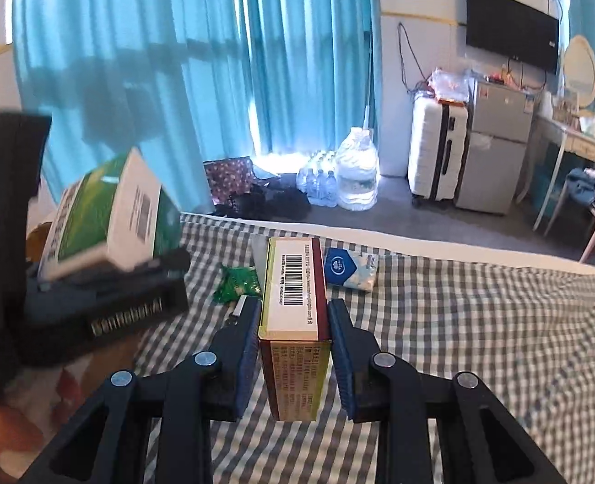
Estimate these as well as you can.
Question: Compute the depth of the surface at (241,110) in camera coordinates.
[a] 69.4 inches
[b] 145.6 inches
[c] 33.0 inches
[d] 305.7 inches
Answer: [a] 69.4 inches

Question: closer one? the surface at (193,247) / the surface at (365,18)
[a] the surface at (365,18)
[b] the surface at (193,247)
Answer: [b] the surface at (193,247)

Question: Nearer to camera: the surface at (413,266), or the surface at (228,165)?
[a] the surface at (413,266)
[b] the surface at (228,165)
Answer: [a] the surface at (413,266)

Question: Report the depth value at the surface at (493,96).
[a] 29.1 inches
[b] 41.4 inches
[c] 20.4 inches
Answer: [b] 41.4 inches

